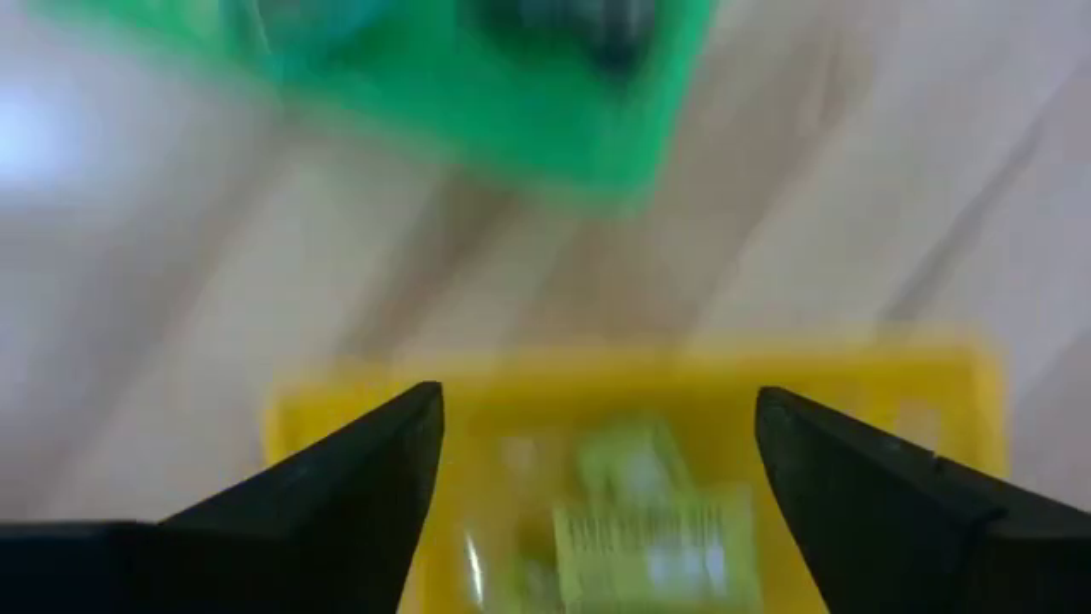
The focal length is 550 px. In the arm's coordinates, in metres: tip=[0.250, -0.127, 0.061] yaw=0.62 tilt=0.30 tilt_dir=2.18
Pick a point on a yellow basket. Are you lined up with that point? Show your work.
Yellow basket: pixel (682, 365)
Where the gripper would land: (584, 365)
Error right in the picture ≈ 0.029 m
Error up in the picture ≈ 0.000 m
Picture right, in the arm's axes = (cos(yaw), sin(yaw)) = (cos(0.62), sin(0.62)) = (0.814, 0.581)
Picture up, in the arm's axes = (-sin(yaw), cos(yaw)) = (-0.581, 0.814)
Move = error right × picture right + error up × picture up = 0.029 × (0.814, 0.581) + 0.000 × (-0.581, 0.814) = (0.024, 0.017) m
Goal = tip + move = (0.250, -0.127) + (0.024, 0.017) = (0.274, -0.110) m
Length of the move = √(0.024² + 0.017²) = 0.029 m
Lined up (within 0.02 m)? 0.029 ≥ 0.02, so no
